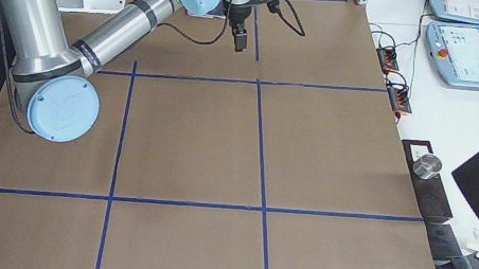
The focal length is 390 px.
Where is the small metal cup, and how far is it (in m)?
(425, 166), 1.086 m
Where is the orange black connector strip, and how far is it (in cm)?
(398, 97), 128.3 cm
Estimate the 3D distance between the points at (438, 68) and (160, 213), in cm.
109.9
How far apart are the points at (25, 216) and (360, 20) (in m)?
1.246
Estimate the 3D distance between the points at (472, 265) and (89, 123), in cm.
104.8
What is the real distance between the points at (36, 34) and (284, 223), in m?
0.741
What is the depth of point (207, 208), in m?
1.008
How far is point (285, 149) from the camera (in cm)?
110.6
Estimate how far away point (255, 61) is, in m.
1.290
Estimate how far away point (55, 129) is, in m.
0.642
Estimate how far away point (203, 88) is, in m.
1.224
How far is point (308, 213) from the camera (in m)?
1.001
